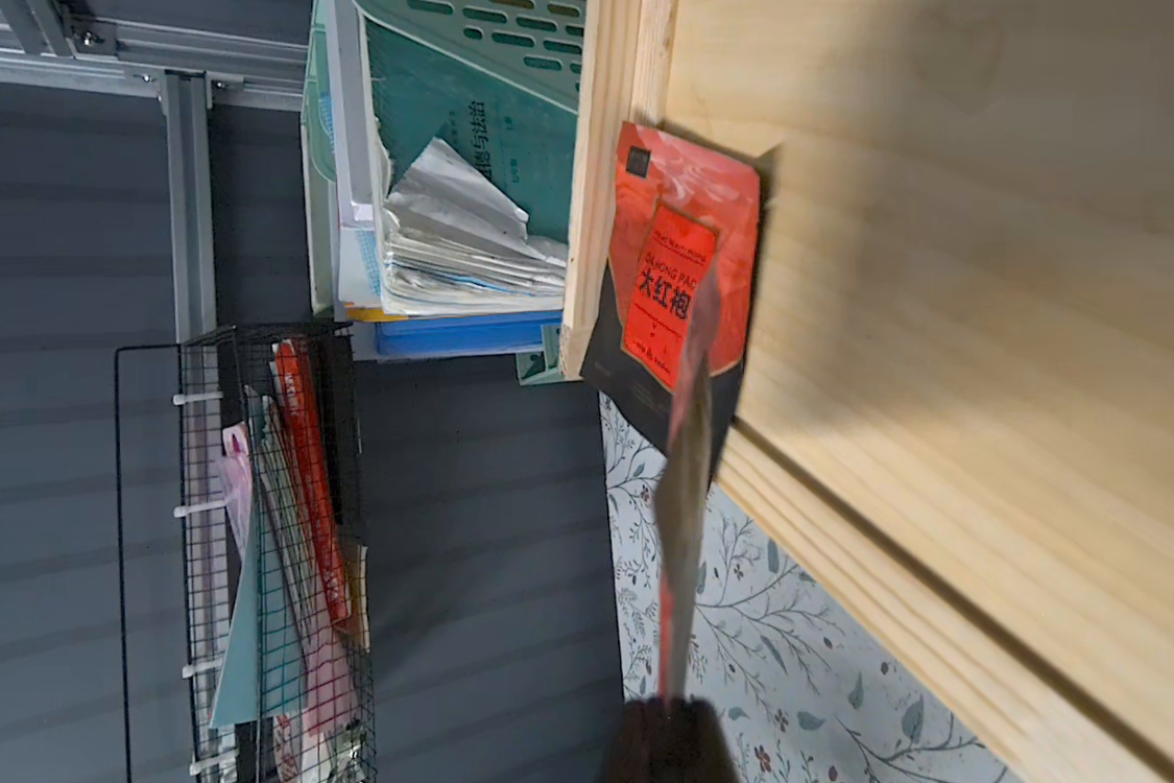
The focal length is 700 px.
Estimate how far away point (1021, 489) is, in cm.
12.3
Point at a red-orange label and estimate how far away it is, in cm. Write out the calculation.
Location: (679, 247)
Endpoints: (645, 364), (688, 217)
Apparent span = √((688 - 645)² + (364 - 217)²) = 153 px
Real span ≈ 4.6 cm
Distance from the camera = focal length · real span / apparent span = 700 · 4.6 / 153 = 21.0 cm
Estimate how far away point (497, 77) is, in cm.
41.2
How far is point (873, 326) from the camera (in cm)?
14.9
